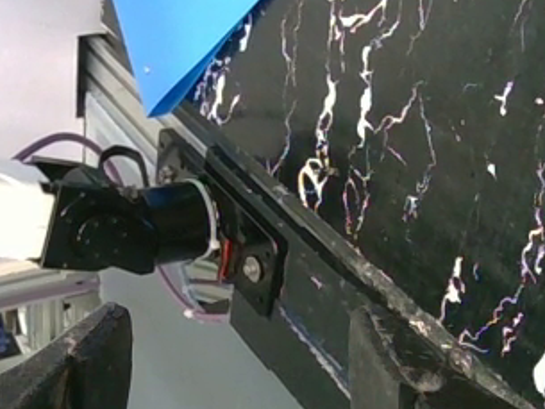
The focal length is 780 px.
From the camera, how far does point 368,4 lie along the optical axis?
1.396 ft

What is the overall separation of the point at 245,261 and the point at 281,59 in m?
0.16

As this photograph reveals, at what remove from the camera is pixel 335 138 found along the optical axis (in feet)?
1.55

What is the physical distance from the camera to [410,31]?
402 millimetres

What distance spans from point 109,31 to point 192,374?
13.37 inches

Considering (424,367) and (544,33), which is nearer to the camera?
(424,367)

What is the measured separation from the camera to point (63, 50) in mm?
809

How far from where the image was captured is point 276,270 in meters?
0.56

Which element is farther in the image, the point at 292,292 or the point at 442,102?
the point at 292,292

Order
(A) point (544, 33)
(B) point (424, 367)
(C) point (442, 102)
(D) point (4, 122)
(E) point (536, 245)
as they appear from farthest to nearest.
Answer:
(D) point (4, 122)
(C) point (442, 102)
(E) point (536, 245)
(A) point (544, 33)
(B) point (424, 367)

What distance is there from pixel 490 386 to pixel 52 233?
0.30m

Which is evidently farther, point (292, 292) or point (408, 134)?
point (292, 292)

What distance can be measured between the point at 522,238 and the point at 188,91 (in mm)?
343

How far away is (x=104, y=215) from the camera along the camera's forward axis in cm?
53.6

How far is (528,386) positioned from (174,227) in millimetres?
293

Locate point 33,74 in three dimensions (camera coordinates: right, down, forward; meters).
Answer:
(-0.247, -0.134, 0.804)

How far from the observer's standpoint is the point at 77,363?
0.354 ft

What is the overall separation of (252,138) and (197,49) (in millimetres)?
83

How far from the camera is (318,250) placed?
0.51 m

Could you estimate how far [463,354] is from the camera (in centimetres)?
40.6

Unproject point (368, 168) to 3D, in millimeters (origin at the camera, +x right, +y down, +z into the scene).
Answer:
(56, -20, 449)

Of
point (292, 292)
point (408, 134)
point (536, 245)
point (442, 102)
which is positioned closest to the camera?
point (536, 245)

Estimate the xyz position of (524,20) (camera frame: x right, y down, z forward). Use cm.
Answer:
(11.0, -8.0, 33.9)
